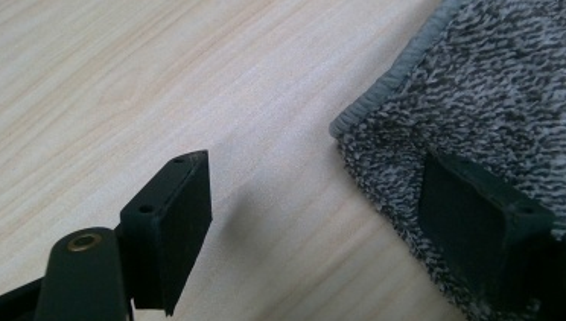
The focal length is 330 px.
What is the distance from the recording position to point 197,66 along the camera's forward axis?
5.28 inches

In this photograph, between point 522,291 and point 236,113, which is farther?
point 236,113

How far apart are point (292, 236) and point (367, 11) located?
0.09m

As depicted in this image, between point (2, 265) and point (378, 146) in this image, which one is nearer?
point (378, 146)

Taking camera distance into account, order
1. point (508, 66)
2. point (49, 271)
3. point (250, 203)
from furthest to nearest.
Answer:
1. point (250, 203)
2. point (508, 66)
3. point (49, 271)

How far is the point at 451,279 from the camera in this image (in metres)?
0.09

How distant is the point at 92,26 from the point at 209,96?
68mm

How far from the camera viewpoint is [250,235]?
0.11m

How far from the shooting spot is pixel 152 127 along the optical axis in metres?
0.13

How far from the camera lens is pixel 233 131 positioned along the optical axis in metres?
0.12

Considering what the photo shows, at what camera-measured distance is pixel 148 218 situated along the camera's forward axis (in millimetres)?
65

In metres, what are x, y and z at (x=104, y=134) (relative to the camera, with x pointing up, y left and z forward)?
(0.010, 0.071, 0.132)

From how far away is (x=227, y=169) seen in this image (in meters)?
0.12

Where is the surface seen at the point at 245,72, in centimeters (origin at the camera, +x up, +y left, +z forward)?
(3.5, 1.5, 13.0)

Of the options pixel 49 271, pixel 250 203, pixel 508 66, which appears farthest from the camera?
pixel 250 203

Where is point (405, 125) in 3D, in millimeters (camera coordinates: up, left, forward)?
(10, -35, 93)

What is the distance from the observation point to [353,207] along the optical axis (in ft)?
0.36

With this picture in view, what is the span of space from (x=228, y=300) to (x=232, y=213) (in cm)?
2.8

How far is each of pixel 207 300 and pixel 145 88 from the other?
85mm

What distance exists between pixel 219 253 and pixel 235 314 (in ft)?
0.07

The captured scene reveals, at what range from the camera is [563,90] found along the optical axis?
0.09 metres

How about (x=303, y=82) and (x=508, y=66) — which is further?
(x=303, y=82)

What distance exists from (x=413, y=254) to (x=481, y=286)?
3.5cm
